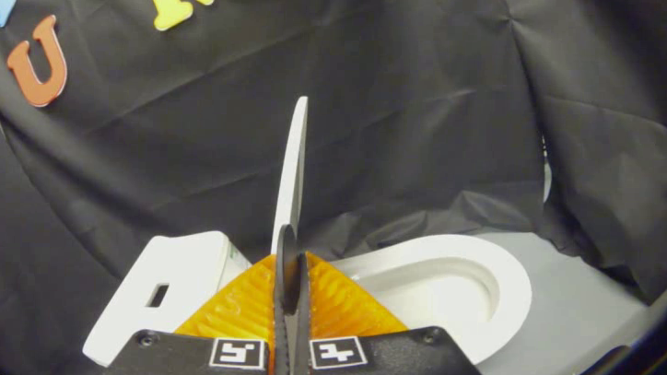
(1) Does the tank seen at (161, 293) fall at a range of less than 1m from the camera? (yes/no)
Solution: Yes
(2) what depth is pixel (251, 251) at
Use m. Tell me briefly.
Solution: Approximately 1.160m.
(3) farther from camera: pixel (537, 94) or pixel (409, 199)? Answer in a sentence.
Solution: The more distant is pixel (409, 199).
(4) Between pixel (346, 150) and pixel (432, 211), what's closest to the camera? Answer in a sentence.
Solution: Pretty sure it's pixel (346, 150).
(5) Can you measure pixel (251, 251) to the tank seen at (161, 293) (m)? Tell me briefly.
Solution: 0.776m or so.
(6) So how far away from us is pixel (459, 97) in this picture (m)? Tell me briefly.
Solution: 0.891m from the camera.
